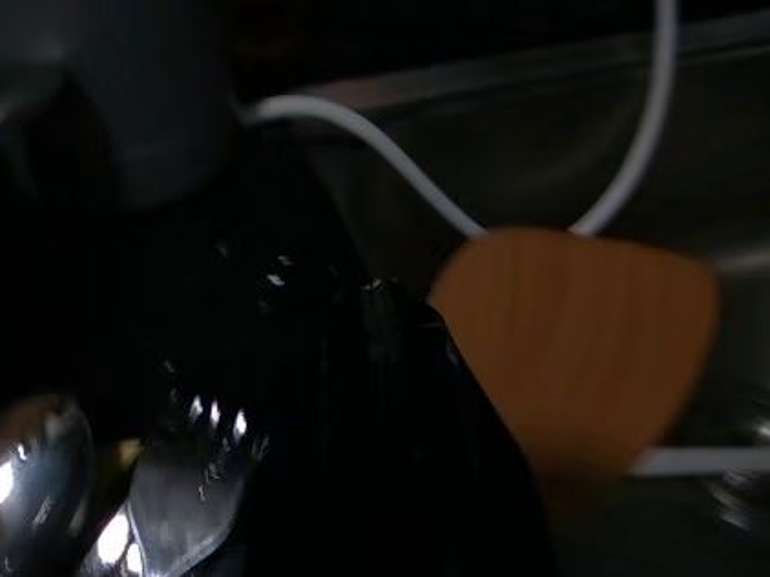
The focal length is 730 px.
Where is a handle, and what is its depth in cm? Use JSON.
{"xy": [754, 461], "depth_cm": 45.4}
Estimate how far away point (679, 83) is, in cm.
47.3
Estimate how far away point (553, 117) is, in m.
0.464
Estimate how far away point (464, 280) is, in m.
0.221
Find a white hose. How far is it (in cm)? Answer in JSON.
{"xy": [287, 104], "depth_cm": 38.8}
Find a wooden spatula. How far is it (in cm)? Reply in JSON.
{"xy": [582, 333], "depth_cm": 20.0}
